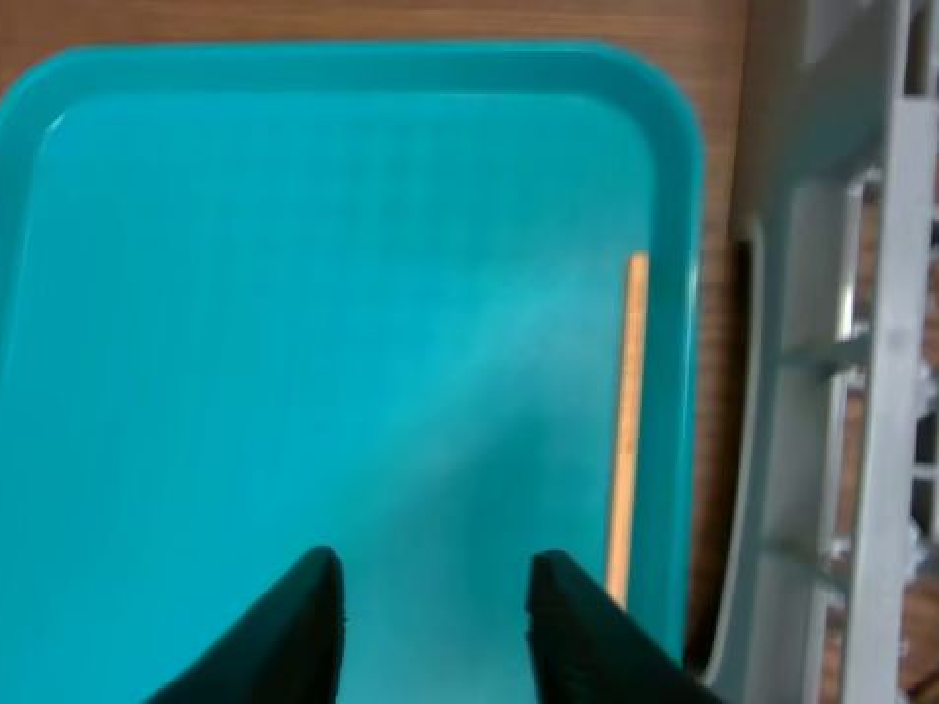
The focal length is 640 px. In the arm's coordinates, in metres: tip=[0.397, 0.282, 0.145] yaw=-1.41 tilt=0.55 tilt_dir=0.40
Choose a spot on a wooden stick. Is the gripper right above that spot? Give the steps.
Wooden stick: pixel (638, 266)
Where the gripper would land: (493, 482)
Offset right in the picture ≈ 0.055 m
Offset up in the picture ≈ 0.080 m
Picture right, in the arm's axes = (cos(yaw), sin(yaw)) = (cos(-1.41), sin(-1.41)) = (0.160, -0.987)
Picture up, in the arm's axes = (-sin(yaw), cos(yaw)) = (0.987, 0.160)
Move = offset right · picture right + offset up · picture up = 0.055 · (0.160, -0.987) + 0.080 · (0.987, 0.160) = (0.088, -0.041) m
New position = tip + move = (0.397, 0.282) + (0.088, -0.041) = (0.485, 0.241) m
Length of the move = √(0.088² + (-0.041)²) = 0.097 m
Lined up (within 0.02 m)? 0.097 ≥ 0.02, so no
